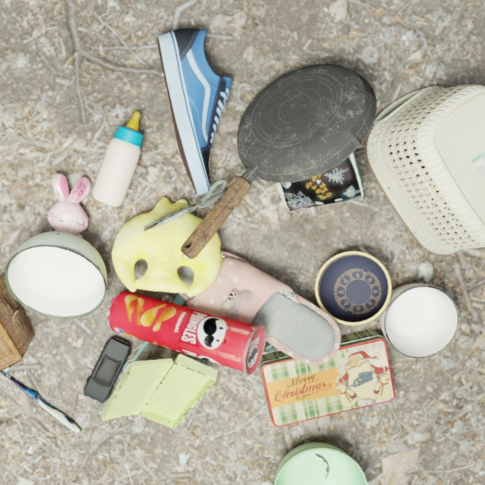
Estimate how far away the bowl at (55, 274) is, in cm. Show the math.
Edge pixels: (3, 275), (107, 275)
True size parallel to the image plane ≈ 15.7 cm
Apparent size = 107 − 3 = 104 px
Focal length ≈ 620 px
Distance = focal length × true size ÷ apparent size = 620 × 15.7 ÷ 104 = 93.6 cm
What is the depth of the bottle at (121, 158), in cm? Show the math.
Edge pixels: (138, 110), (104, 204)
True size parallel to the image plane ≈ 15.1 cm
Apparent size = √((138 − 104)² + (204 − 110)²) = 100 px
Distance = focal length × true size ÷ apparent size = 620 × 15.1 ÷ 100 = 93.6 cm
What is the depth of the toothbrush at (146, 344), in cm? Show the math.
Edge pixels: (182, 297), (126, 364)
True size parallel to the image plane ≈ 14.1 cm
Apparent size = √((182 − 126)² + (364 − 297)²) = 87 px
Distance = focal length × true size ÷ apparent size = 620 × 14.1 ÷ 87 = 100.5 cm
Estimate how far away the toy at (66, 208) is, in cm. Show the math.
Edge pixels: (61, 173), (61, 231)
True size parallel to the image plane ≈ 8.9 cm
Apparent size = 231 − 173 = 58 px
Distance = focal length × true size ÷ apparent size = 620 × 8.9 ÷ 58 = 95.1 cm
